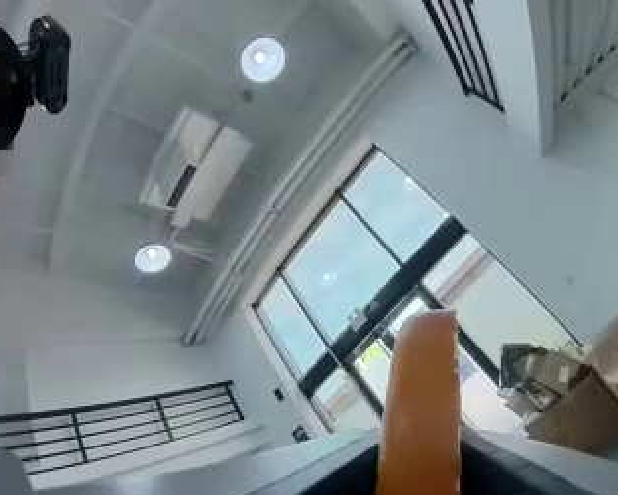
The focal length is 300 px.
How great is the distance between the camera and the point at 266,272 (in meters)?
5.079

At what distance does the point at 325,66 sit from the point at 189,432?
5788mm

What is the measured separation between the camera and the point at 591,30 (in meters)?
1.654

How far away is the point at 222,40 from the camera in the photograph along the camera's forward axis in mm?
3612

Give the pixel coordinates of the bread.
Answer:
(418, 452)

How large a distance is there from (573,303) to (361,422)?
3.123 meters

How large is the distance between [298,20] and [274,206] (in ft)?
8.469

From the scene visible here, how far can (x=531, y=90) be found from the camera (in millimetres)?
1744

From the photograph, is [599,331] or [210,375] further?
[210,375]

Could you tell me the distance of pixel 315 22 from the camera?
12.687 ft

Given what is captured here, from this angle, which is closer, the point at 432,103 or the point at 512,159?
the point at 512,159

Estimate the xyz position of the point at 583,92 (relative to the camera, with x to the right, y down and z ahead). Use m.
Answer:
(2.777, -1.873, 2.201)

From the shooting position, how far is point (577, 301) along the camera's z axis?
2.016 metres

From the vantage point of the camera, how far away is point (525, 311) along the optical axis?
2529 mm

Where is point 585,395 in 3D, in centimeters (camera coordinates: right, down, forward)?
(200.8, 112.3, 143.2)

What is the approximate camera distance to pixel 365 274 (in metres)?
4.040

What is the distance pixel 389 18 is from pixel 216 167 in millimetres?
2922

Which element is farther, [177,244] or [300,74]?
[177,244]
